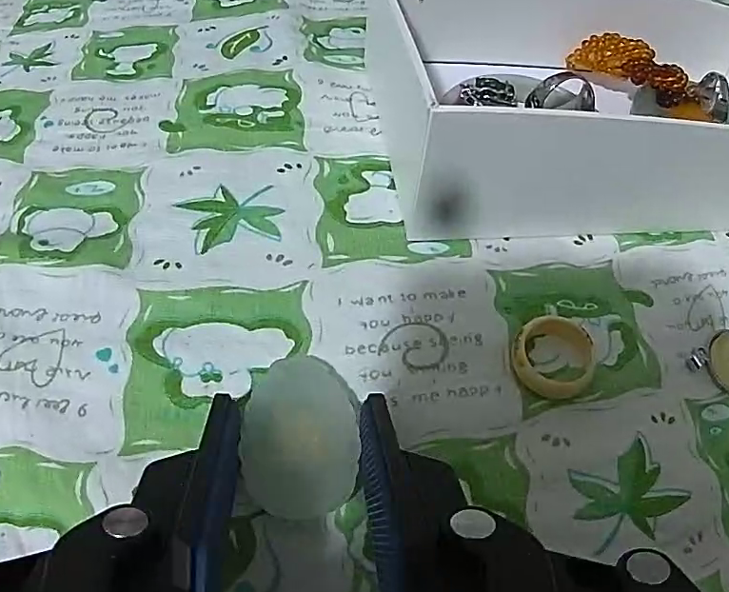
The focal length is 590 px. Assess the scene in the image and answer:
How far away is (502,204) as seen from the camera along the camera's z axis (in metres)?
0.16

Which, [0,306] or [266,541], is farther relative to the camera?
[0,306]

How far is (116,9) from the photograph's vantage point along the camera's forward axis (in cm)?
23.8

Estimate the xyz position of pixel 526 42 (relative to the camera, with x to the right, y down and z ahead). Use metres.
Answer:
(0.068, -0.101, 0.216)

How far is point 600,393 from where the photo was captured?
0.14 metres

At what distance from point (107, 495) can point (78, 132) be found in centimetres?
13.0

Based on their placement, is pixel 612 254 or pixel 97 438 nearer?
pixel 97 438

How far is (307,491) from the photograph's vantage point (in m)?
0.12

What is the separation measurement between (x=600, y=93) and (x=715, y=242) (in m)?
0.08

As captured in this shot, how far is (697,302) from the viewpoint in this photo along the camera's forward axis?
0.16 m

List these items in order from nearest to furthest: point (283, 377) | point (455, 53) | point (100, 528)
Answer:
point (100, 528), point (283, 377), point (455, 53)

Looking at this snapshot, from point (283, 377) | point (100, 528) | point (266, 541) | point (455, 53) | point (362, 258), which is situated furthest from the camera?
point (455, 53)

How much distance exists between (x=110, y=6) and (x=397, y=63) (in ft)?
0.56

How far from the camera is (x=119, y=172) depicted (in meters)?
0.17

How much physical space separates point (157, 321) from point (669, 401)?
13.6cm

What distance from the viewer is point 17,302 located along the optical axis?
0.14 m

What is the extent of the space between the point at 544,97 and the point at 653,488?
5.25 inches

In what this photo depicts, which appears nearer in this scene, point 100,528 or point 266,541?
point 100,528

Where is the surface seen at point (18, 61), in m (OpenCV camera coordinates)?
(-0.150, -0.103, 0.209)

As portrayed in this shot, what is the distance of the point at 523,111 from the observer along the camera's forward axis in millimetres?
133

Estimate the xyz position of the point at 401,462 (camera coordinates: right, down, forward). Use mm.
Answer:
(7, 29, 100)

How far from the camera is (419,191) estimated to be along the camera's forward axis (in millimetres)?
151

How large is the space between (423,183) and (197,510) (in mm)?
99
